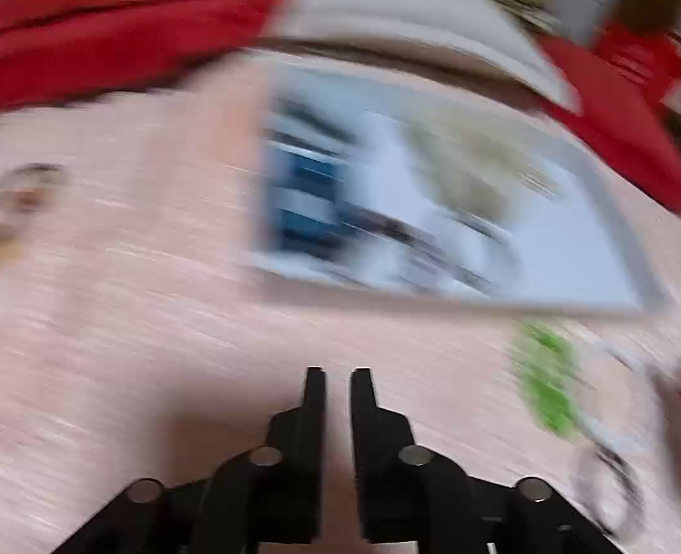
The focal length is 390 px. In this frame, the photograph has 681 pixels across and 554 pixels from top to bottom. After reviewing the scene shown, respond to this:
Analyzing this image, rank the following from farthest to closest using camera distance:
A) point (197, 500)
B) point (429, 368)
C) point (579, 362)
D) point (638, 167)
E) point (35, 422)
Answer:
point (638, 167) > point (579, 362) > point (429, 368) > point (35, 422) > point (197, 500)

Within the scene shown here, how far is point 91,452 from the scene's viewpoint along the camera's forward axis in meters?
0.13

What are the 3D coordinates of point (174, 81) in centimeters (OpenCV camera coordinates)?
(-14.4, -17.2, 29.0)

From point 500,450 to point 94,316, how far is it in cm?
21.5

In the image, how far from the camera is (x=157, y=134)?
0.812 ft

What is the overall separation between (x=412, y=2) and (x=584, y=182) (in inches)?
10.70

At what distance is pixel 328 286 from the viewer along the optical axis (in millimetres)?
179

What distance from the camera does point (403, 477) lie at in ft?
0.23

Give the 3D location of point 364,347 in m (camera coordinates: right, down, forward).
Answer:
(0.012, 0.035, 0.193)

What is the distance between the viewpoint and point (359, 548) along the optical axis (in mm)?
136

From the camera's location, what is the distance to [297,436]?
0.280ft

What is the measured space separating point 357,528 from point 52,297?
0.18 metres

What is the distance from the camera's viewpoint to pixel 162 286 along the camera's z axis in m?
0.18

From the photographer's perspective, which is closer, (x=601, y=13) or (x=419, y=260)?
(x=419, y=260)

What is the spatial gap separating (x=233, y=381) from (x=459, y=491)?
0.406ft

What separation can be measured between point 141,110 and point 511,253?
301 millimetres

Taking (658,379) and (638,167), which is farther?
(638,167)

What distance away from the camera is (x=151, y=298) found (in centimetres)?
17.7

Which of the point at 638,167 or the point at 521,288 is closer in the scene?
the point at 521,288

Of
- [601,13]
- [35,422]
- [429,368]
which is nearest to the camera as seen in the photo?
[35,422]

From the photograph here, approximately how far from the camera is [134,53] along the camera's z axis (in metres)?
0.24

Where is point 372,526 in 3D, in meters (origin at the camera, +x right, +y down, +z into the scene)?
(0.006, 0.048, 0.065)

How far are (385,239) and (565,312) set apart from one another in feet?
0.42
